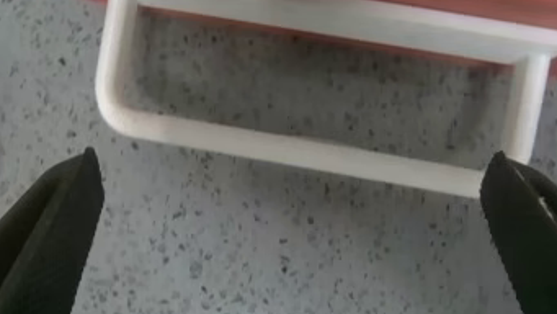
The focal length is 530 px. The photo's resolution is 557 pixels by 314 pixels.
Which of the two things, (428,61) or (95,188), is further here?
(428,61)

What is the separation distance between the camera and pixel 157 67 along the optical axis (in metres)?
0.225

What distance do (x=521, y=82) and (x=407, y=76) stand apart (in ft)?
0.171

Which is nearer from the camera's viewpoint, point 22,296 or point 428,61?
point 22,296

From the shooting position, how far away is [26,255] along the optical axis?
8.5 centimetres

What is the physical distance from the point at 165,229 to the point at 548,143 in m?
0.162

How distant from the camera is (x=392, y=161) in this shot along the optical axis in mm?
179

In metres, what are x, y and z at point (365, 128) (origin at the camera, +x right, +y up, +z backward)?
(0.036, 0.012, -0.224)

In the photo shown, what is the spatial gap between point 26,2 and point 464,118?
0.191m

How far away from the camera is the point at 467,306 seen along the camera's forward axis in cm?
22.0

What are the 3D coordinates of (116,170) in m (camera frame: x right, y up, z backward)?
(-0.069, -0.006, -0.223)

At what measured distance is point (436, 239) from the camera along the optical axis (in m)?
0.221

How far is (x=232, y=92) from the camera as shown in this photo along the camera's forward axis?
0.224 meters

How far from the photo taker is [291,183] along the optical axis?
22.3 cm

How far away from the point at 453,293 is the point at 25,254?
182 mm

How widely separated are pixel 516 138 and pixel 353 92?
69mm

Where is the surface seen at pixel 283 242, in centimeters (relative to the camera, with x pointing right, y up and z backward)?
(0.2, -3.6, -22.2)

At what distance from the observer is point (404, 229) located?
0.727 ft

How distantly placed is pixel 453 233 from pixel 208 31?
0.432ft

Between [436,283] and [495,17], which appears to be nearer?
[495,17]

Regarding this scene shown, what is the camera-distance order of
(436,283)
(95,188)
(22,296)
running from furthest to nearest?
(436,283) → (95,188) → (22,296)

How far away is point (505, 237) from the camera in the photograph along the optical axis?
0.118m

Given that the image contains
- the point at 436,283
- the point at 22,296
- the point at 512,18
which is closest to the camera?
the point at 22,296
